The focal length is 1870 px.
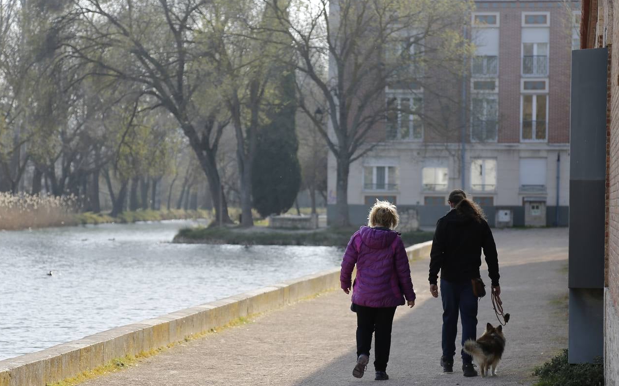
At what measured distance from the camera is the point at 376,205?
1715cm

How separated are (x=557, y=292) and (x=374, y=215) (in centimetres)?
1827

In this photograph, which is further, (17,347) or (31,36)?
(31,36)

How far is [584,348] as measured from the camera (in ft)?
55.3

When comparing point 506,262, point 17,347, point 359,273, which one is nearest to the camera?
point 359,273

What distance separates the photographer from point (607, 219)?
16.5 meters

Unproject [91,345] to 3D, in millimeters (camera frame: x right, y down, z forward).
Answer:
(-2146, 1502, 18366)

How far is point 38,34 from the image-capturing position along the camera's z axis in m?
76.6

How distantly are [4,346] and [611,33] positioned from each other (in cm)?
1268

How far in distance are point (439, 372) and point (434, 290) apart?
5.20 ft

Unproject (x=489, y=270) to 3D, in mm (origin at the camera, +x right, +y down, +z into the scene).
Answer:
(1706, 737, 17732)

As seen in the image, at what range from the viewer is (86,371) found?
18.1 meters

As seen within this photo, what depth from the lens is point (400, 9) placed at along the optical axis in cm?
7619

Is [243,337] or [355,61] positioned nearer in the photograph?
[243,337]

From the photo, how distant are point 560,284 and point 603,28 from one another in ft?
65.4

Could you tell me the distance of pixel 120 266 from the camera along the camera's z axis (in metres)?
56.8

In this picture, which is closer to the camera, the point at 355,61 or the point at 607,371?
the point at 607,371

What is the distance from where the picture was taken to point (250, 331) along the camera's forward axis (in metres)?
25.4

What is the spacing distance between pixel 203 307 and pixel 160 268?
99.5 feet

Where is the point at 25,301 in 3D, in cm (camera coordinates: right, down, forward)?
(-570, 218, 3741)

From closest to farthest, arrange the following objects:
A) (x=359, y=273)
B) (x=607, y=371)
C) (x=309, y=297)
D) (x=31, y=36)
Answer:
(x=607, y=371) < (x=359, y=273) < (x=309, y=297) < (x=31, y=36)

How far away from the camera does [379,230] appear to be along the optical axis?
673 inches

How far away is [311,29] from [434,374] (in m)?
61.0
